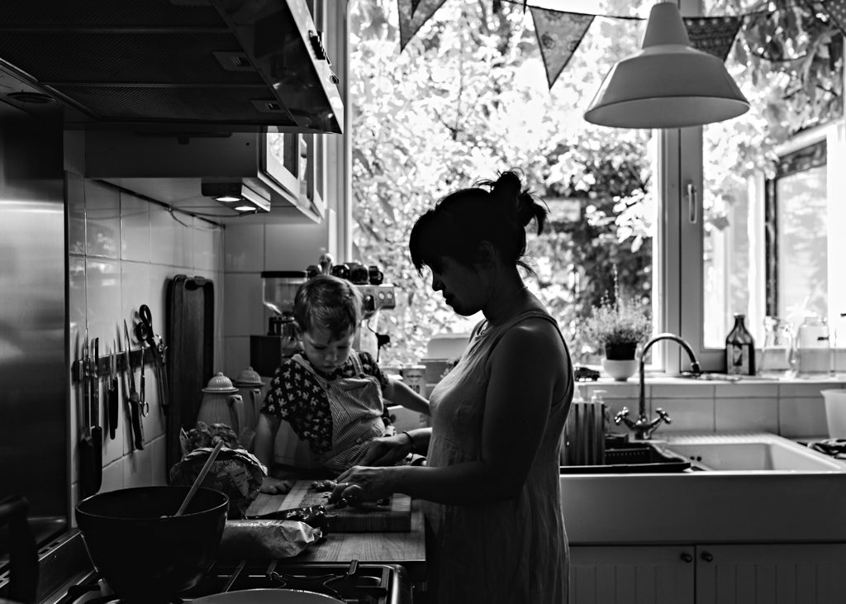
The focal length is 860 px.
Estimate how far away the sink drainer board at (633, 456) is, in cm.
247.9
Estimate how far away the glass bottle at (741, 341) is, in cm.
300.2
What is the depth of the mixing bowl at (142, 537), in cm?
84.0
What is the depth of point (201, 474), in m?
0.933
